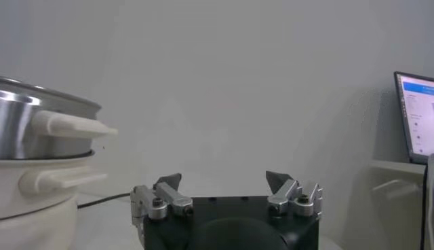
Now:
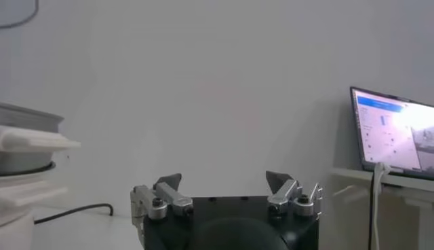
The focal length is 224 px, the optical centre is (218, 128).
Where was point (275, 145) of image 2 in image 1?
[309, 135]
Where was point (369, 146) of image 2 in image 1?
[418, 137]
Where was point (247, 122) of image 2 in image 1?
[279, 112]
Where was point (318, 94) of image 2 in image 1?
[356, 81]
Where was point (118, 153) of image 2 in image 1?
[150, 144]
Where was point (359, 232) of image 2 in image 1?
[403, 231]
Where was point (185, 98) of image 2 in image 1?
[215, 88]
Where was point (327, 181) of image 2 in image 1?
[365, 175]
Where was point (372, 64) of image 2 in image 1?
[422, 46]
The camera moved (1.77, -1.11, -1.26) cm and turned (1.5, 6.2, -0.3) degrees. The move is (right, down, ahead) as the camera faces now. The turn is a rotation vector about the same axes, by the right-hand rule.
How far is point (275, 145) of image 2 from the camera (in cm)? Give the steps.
Same point in image 1: (309, 135)
Lens distortion: small
With the camera's turn undone = (309, 135) rotated by (-1.5, -6.2, 0.3) degrees = (282, 141)
Disparity in x = 282 − 275 = 7 px, too small to triangulate
Estimated depth ≈ 69.0 cm
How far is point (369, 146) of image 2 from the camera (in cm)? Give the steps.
Same point in image 1: (418, 137)
Lens distortion: small
With the camera's turn undone = (418, 137) rotated by (-1.5, -6.2, 0.3) degrees = (378, 143)
Disparity in x = 378 − 369 = 9 px, too small to triangulate
Estimated depth ≈ 64.9 cm
